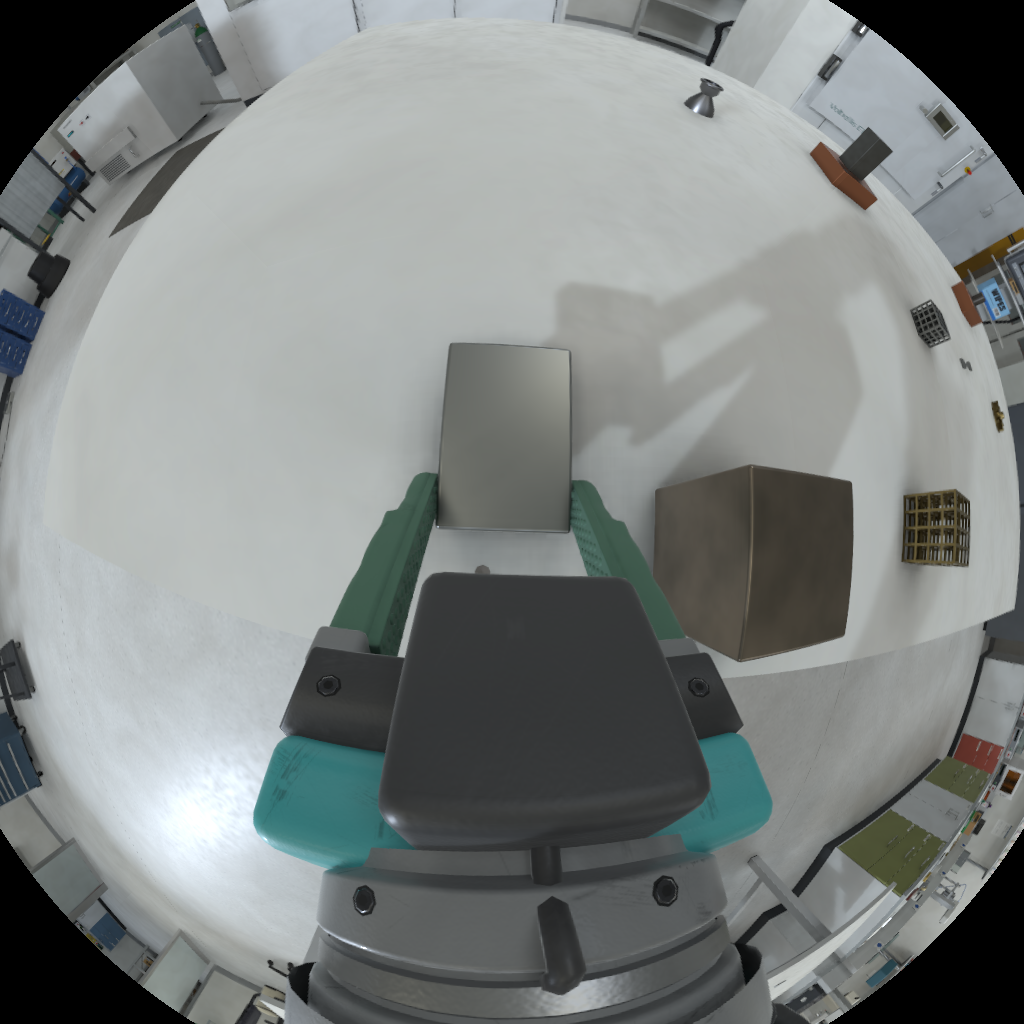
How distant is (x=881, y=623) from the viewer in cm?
21.0

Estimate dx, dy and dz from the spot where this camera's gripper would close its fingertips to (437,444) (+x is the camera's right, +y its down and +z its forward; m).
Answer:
(-0.036, -0.027, 0.022)

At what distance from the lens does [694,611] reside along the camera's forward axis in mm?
146

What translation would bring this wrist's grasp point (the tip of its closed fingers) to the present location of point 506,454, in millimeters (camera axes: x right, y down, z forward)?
(1, -16, -10)

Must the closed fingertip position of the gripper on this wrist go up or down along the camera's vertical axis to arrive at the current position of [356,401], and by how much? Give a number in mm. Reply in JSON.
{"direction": "up", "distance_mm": 54}

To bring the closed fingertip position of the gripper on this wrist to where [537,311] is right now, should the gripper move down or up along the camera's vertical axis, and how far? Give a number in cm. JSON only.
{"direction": "up", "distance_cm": 11.4}

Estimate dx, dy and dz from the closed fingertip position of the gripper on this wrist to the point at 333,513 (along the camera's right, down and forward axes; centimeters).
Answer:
(-9.5, 1.0, 1.6)

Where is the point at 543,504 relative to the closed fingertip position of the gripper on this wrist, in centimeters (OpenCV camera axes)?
(1.7, 0.6, -1.0)

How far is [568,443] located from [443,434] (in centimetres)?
5.6

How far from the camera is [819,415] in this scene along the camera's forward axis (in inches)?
8.35

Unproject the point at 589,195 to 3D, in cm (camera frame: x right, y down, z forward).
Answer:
(6.2, -25.5, 20.9)

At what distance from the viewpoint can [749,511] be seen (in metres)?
0.113

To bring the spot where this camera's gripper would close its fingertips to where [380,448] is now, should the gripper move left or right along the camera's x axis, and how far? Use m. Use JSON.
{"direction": "left", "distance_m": 0.068}

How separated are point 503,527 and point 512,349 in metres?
0.084

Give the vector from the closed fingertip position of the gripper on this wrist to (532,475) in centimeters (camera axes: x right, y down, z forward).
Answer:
(1.3, -0.7, -1.0)

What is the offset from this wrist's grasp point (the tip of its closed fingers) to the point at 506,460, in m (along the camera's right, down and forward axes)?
(0.001, -0.013, -0.010)

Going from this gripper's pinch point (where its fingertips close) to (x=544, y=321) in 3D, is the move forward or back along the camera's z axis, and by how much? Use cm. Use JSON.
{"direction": "forward", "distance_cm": 3.0}

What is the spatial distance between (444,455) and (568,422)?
2.28 inches

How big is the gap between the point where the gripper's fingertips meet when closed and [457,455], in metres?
0.028

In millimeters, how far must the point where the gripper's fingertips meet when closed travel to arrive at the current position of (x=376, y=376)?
104
